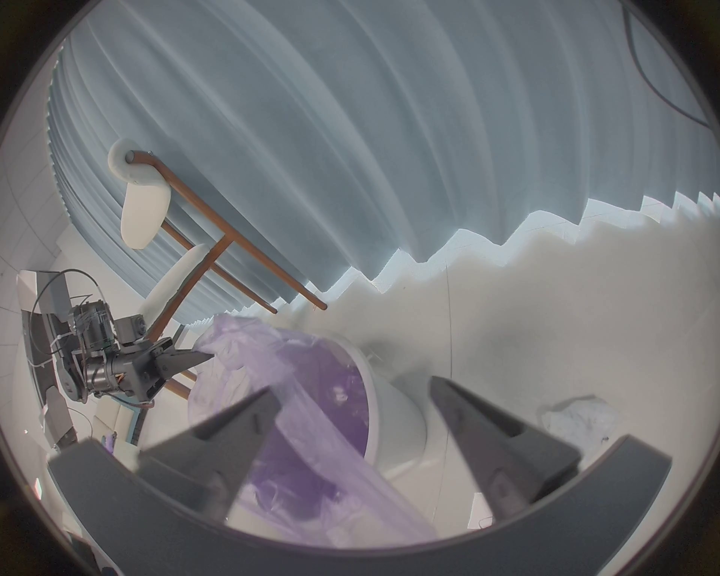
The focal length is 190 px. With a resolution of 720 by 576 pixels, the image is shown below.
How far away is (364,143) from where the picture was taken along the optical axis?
0.292 metres

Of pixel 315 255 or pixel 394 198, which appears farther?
pixel 315 255

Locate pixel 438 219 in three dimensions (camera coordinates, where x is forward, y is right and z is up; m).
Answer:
(0.425, 0.190, 0.164)

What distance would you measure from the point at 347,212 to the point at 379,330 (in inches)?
12.01

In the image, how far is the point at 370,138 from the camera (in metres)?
0.289

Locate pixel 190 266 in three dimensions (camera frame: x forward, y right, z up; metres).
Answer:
(0.348, -0.378, 0.048)

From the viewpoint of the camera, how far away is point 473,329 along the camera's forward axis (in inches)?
13.52

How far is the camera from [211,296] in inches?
40.26

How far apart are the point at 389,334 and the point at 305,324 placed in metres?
0.357

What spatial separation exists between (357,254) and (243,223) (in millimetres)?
366

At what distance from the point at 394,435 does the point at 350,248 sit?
1.384 feet

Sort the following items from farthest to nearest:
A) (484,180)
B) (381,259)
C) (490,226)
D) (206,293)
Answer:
(206,293) > (381,259) > (490,226) > (484,180)

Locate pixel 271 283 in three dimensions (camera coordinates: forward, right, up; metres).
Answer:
(0.702, -0.334, 0.018)

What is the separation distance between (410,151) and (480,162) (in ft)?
0.445

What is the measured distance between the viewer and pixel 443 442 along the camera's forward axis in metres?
0.255

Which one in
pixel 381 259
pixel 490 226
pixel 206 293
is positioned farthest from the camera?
pixel 206 293

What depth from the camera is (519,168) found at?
0.866 feet

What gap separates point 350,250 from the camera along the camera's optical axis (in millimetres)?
506

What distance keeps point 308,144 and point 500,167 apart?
38.1 cm

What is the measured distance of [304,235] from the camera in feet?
1.847

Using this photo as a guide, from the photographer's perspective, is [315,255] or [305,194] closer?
[305,194]

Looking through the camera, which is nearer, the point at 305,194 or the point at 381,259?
the point at 305,194

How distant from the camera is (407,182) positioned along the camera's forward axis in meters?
0.356
